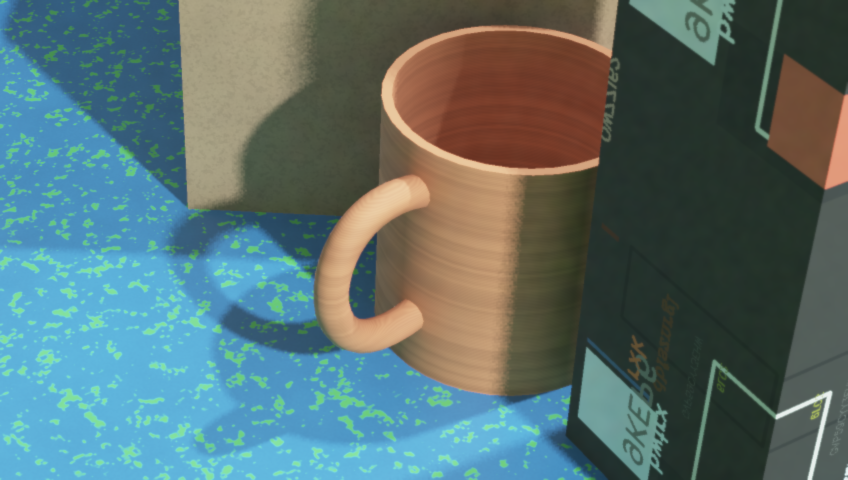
Where along the depth axis is the mug @ x=473, y=224, counting from the camera?
A. 20 in
B. 11 in
C. 36 in
A
Tell me the distance between the camera and the surface at x=767, y=449.
A. 18 in
B. 26 in
C. 38 in
A
I want to know how far the surface at x=703, y=231 is from the camera.
A. 9 in
B. 3 in
C. 18 in
D. 5 in
C
